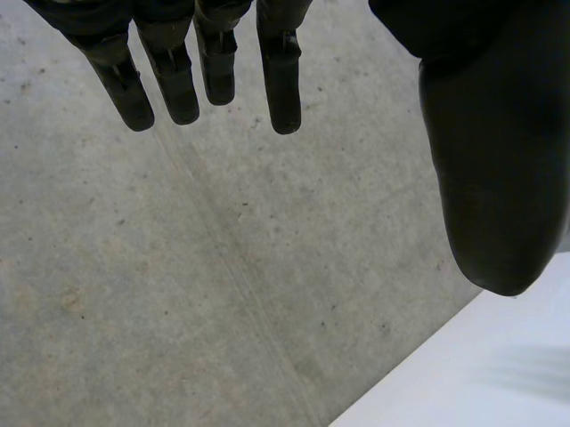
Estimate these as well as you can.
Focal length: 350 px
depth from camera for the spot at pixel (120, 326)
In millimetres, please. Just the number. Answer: 553
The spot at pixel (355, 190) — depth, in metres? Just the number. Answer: 0.765
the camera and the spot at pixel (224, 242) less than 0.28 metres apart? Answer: no
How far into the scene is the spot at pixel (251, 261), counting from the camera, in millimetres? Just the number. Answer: 650
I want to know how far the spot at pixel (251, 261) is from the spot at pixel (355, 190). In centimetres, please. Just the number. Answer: 28.2
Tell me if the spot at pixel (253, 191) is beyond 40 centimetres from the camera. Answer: yes
